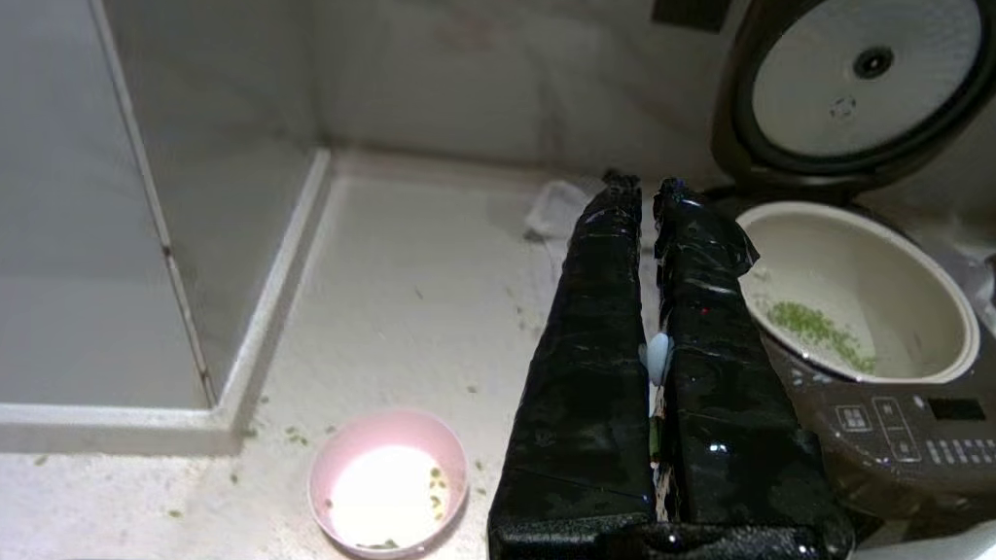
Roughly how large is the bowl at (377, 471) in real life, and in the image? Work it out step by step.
Actual span ≈ 11.8 cm
Edge pixels: (335, 433), (443, 531)
Span in pixels = √((443 − 335)² + (531 − 433)²) = 146 px
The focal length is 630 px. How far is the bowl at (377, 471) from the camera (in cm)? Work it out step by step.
Distance = focal length × actual span / span in pixels = 630 × 11.8 / 146 = 50.9 cm
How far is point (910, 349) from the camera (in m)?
0.634
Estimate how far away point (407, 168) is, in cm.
83.8
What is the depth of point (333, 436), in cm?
49.8
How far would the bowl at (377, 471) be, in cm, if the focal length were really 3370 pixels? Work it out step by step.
Distance = focal length × actual span / span in pixels = 3370 × 11.8 / 146 = 272.4 cm
